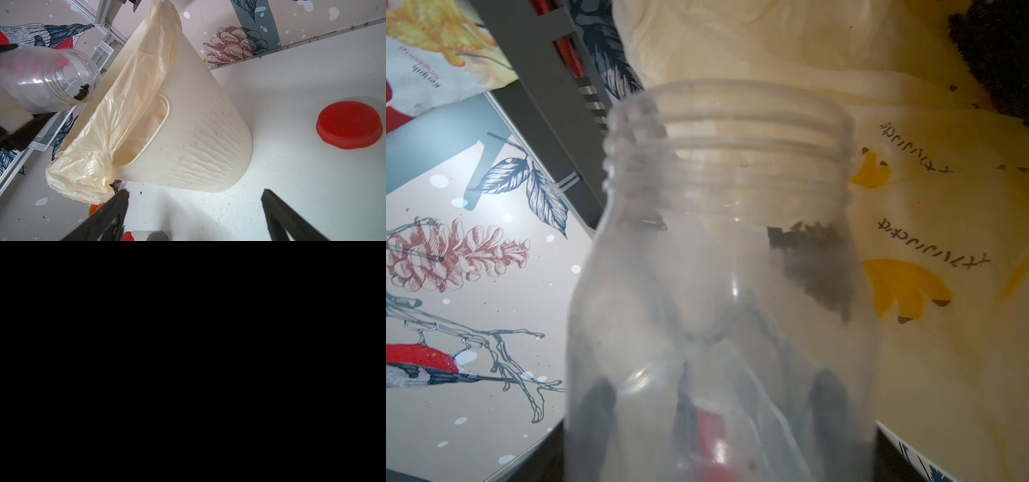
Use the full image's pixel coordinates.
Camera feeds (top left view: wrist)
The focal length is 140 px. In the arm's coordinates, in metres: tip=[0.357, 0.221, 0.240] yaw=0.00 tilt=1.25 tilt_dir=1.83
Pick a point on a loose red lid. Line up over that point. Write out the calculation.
Loose red lid: pixel (349, 125)
Where the gripper would land: (277, 222)
Gap right in the picture ≈ 0.149 m
Gap up in the picture ≈ 0.104 m
Picture right, in the arm's axes = (cos(yaw), sin(yaw)) = (cos(0.00), sin(0.00)) = (1.000, 0.000)
Picture up, in the arm's axes = (-sin(yaw), cos(yaw)) = (0.000, 1.000)
Move = gap right × picture right + gap up × picture up = 0.149 × (1.000, 0.000) + 0.104 × (0.000, 1.000) = (0.149, 0.104) m
New position = tip + move = (0.357, 0.221) + (0.149, 0.104) = (0.506, 0.325) m
Distance to move = √(0.149² + 0.104²) = 0.182 m
Lined up before the move (within 0.02 m)? 0.182 ≥ 0.02, so no
